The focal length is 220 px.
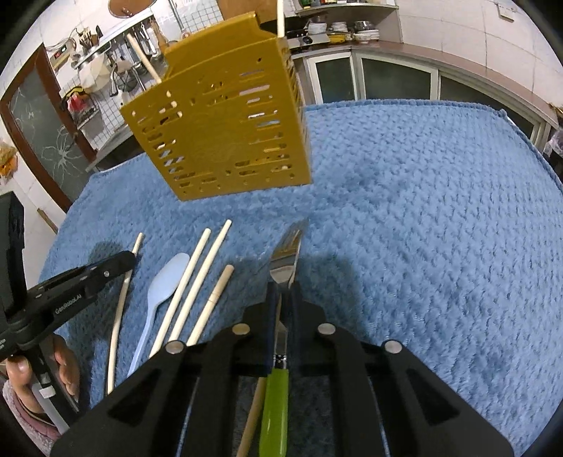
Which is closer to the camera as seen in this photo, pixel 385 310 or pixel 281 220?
pixel 385 310

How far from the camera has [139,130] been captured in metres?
0.153

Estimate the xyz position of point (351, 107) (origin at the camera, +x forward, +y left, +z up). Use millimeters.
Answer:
(277, -105, 187)

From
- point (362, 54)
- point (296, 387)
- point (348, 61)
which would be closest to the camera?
point (296, 387)

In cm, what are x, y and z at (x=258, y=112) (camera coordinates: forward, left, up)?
(14.2, 1.7, 8.8)

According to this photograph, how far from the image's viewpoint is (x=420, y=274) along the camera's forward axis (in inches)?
4.71

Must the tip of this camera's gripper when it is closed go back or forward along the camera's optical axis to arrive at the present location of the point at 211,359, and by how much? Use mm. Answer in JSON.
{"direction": "back", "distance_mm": 69}

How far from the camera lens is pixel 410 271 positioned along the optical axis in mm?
123

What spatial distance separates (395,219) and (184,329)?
0.583ft

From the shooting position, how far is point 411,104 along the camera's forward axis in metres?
0.254

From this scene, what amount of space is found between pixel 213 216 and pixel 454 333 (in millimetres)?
217

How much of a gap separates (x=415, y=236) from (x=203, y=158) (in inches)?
7.35

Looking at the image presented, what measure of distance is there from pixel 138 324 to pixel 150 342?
0.022m

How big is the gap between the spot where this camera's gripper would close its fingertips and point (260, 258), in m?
0.037

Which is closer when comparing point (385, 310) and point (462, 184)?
point (385, 310)

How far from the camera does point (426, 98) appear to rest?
0.681 meters

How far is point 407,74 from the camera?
2.213ft

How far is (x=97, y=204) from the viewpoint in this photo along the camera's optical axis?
1.063 ft

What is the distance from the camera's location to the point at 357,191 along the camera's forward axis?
17.5 centimetres

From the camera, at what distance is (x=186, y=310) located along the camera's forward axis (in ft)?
0.461

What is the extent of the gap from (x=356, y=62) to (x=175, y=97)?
1237 mm

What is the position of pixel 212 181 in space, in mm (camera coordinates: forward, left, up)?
(203, 69, 49)

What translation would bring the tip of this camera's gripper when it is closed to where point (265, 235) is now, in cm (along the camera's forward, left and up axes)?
(4.0, 1.4, 3.4)

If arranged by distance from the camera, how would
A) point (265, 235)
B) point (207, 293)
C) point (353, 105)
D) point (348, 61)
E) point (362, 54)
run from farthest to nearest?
point (348, 61) → point (362, 54) → point (353, 105) → point (265, 235) → point (207, 293)

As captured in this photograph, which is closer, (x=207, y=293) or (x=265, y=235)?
(x=207, y=293)

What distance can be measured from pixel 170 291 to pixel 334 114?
295 mm

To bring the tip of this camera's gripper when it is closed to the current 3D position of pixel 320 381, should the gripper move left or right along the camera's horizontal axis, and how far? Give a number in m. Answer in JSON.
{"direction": "right", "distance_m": 0.020}
